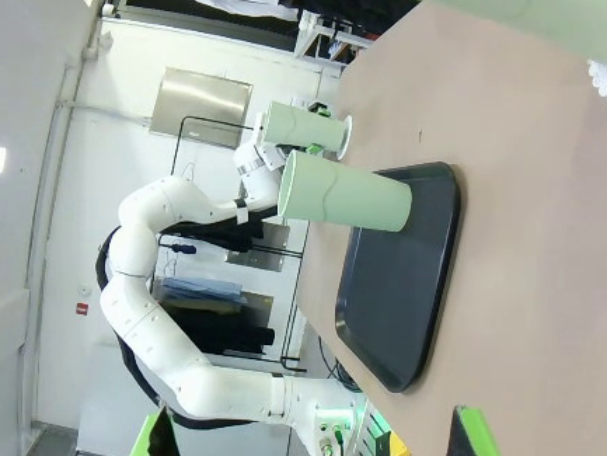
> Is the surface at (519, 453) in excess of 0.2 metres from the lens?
Yep
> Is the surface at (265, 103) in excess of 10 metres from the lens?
Nope
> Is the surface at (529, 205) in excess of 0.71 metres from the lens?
Nope
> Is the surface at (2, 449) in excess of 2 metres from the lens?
Yep
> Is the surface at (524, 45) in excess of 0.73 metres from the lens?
Nope
